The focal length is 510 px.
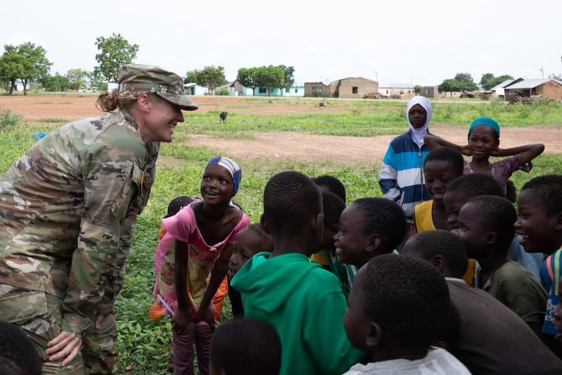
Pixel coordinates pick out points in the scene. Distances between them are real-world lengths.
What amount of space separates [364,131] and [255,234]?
671 inches

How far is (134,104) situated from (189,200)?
1824 millimetres

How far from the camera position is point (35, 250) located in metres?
2.35

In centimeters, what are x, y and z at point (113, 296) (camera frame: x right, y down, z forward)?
(-93, 60, 280)

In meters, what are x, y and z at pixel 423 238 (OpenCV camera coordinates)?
(0.64, 0.23, 2.27)

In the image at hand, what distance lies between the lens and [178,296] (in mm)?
3324

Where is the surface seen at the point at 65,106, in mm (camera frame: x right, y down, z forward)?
(-16071, -6077, 37844)

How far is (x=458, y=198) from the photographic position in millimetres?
3023

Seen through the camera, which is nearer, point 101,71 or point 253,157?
point 253,157

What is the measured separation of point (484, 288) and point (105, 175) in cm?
184

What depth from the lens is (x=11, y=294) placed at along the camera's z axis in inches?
89.7

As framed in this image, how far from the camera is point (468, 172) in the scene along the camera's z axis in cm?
407

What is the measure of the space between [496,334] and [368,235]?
728 mm

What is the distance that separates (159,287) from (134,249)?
240 cm

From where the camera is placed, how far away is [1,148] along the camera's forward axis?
13008mm

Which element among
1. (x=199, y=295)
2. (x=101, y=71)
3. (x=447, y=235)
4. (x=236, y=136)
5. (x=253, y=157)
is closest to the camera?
(x=447, y=235)

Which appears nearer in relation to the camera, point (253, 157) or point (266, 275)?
point (266, 275)

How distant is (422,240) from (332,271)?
0.76 m

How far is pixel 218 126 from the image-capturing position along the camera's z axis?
2145 cm

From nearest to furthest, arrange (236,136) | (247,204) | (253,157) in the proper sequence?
(247,204)
(253,157)
(236,136)

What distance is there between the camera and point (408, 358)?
1.56 meters

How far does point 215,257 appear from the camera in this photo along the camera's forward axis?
3.46 meters

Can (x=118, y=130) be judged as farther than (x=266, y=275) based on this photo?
Yes
